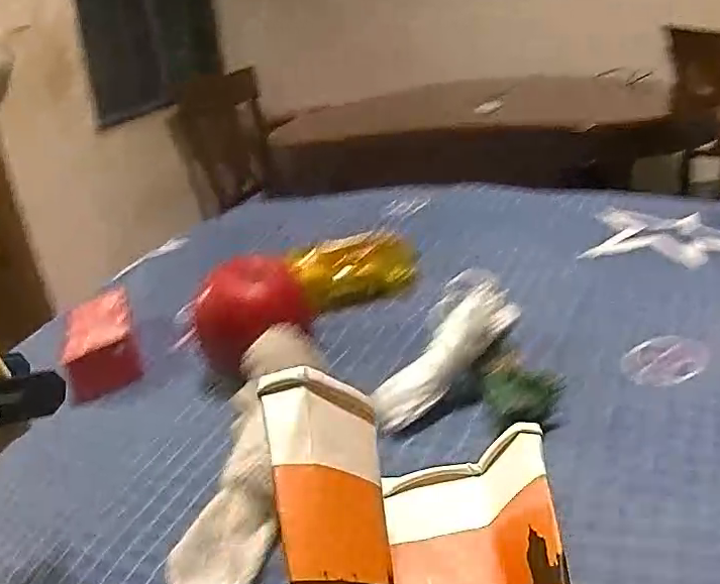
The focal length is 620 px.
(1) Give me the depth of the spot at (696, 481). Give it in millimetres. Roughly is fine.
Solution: 219 mm
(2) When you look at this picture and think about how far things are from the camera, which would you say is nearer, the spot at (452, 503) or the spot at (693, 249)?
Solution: the spot at (452, 503)
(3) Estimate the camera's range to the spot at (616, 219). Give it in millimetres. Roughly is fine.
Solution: 539 mm
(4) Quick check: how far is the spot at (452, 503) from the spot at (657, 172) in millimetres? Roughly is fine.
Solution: 2190 mm
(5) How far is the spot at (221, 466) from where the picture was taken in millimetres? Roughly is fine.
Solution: 304 mm
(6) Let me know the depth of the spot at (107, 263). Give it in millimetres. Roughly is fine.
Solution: 1811 mm
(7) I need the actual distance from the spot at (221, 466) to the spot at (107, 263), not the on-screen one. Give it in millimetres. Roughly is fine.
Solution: 1675 mm
